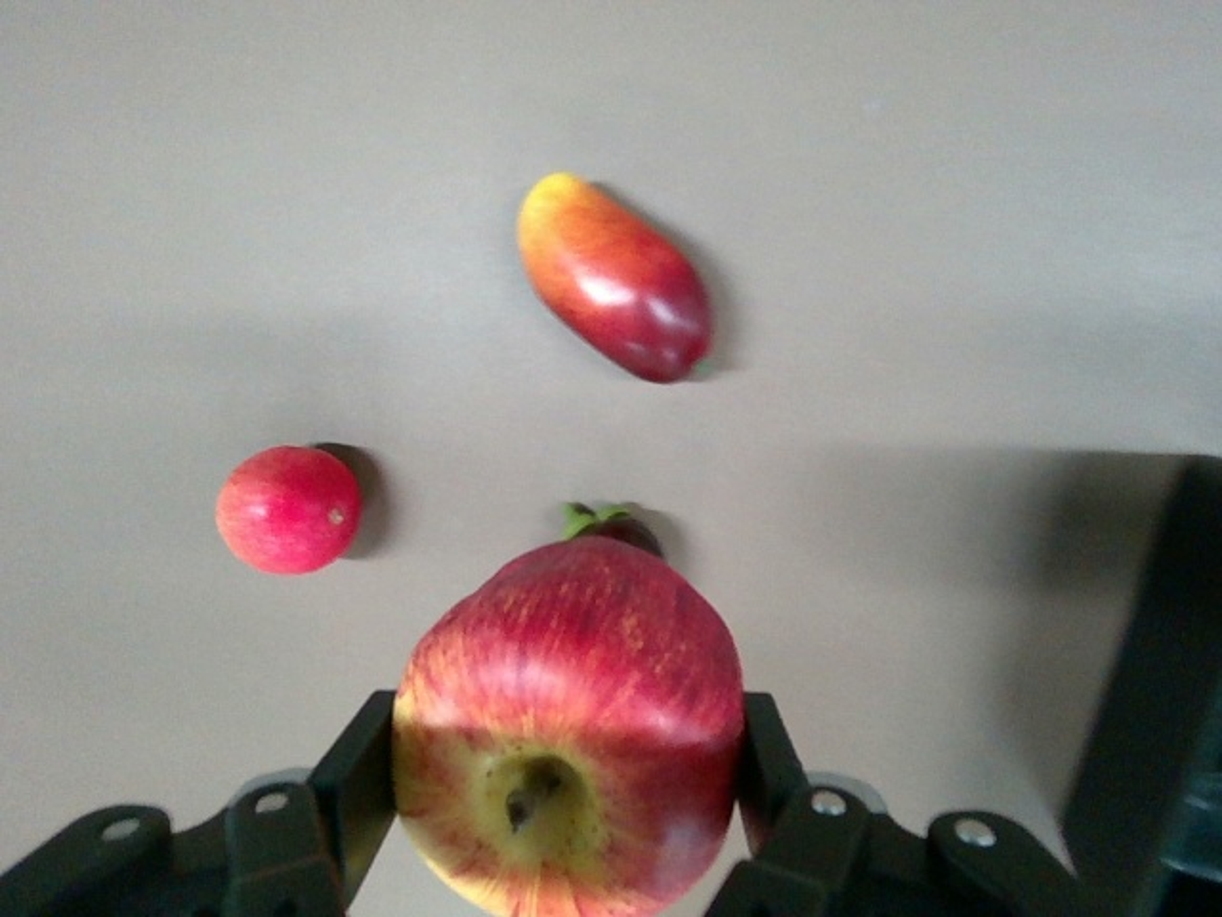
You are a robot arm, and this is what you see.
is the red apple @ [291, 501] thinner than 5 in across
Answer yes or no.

yes

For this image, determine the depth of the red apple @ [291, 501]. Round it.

16 in

